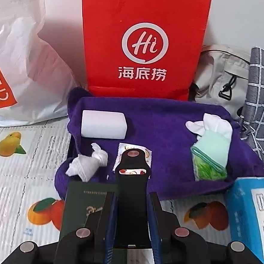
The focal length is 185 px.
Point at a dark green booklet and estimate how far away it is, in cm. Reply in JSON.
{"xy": [86, 206], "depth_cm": 20.5}
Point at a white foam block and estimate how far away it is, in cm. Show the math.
Pixel: (104, 124)
Opposite edges: (81, 123), (126, 126)
Size in pixels = √((126 - 81)² + (126 - 123)²) = 45 px
True size ≈ 8.1 cm
Distance from the camera = focal length × true size / size in pixels = 185 × 8.1 / 45 = 33.3 cm
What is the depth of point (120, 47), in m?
0.30
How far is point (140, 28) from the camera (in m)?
0.27
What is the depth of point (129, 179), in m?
0.13
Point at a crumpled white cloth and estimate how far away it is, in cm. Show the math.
Pixel: (87, 166)
Opposite edges: (78, 154), (94, 173)
Size in pixels = √((94 - 78)² + (173 - 154)²) = 25 px
True size ≈ 3.7 cm
Distance from the camera = focal length × true size / size in pixels = 185 × 3.7 / 25 = 27.4 cm
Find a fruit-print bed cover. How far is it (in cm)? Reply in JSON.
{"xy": [8, 182], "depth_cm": 27.3}
